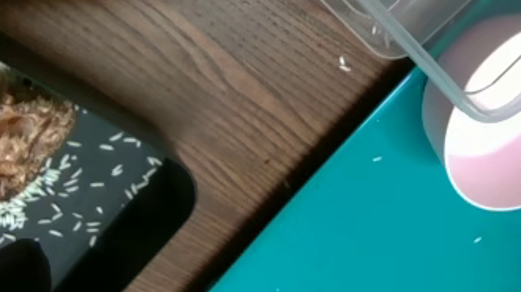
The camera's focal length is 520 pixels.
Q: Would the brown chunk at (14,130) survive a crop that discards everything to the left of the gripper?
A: No
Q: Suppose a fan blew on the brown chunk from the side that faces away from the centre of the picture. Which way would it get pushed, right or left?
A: Right
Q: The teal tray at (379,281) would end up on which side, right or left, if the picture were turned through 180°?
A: Left
